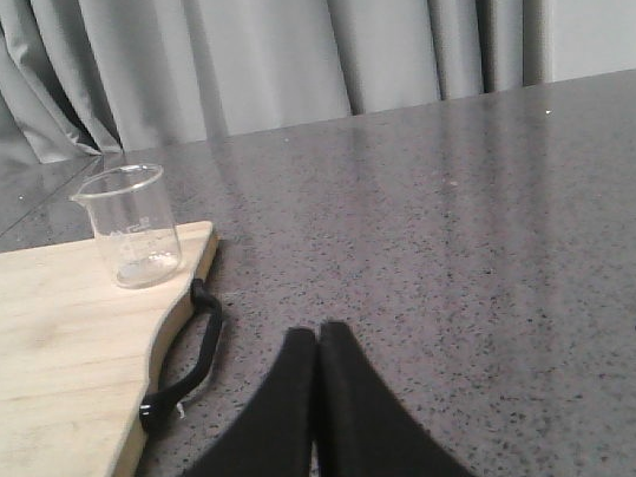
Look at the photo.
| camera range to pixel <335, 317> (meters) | 0.302 |
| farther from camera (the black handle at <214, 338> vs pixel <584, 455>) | black handle at <214, 338> |
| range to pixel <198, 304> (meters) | 0.330 |
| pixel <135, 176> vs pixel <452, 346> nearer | pixel <452, 346> |
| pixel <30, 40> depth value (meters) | 0.655 |
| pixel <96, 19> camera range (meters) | 0.652 |
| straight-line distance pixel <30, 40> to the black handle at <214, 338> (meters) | 0.532 |
